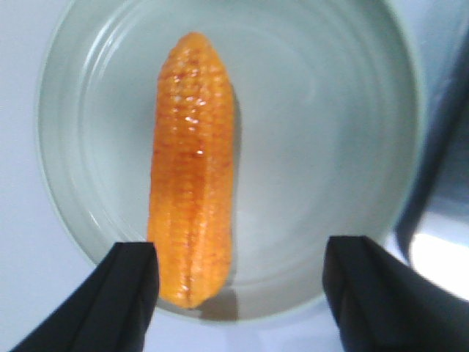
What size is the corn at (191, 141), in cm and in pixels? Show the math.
Physical span: about 13.6 cm
Edges: (188, 308), (193, 32)
Span in pixels = sqrt((193 - 188)^2 + (308 - 32)^2) = 276 px
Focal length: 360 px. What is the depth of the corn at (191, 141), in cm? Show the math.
Distance = focal length * physical span / span in pixels = 360 * 13.6 / 276 = 17.7 cm
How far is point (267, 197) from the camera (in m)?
0.197
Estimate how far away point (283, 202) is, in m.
0.195
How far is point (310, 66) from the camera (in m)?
0.182
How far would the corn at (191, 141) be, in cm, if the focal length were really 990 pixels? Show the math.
Distance = focal length * physical span / span in pixels = 990 * 13.6 / 276 = 48.8 cm
